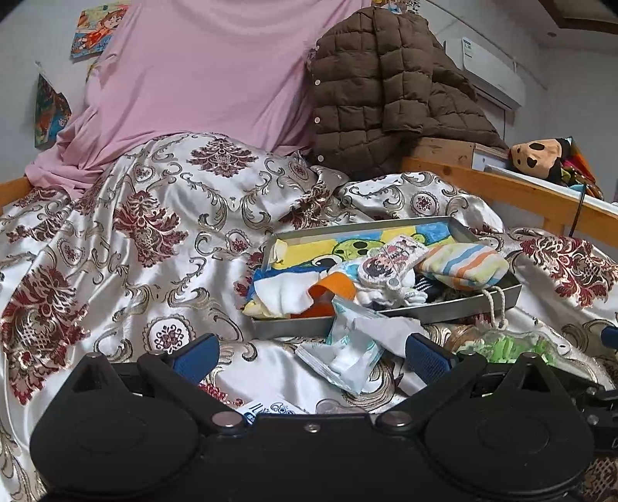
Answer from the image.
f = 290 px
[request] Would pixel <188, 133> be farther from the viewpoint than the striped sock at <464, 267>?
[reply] yes
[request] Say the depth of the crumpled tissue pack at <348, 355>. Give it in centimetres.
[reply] 25.8
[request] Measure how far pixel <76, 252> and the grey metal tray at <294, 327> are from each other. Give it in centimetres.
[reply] 36.7
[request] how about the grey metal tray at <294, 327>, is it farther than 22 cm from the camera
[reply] yes
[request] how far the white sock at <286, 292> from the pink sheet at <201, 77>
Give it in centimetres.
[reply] 94.9
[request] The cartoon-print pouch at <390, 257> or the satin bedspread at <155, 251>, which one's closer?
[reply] cartoon-print pouch
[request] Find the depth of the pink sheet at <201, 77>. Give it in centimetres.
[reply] 82.9
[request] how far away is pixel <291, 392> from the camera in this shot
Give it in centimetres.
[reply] 24.6
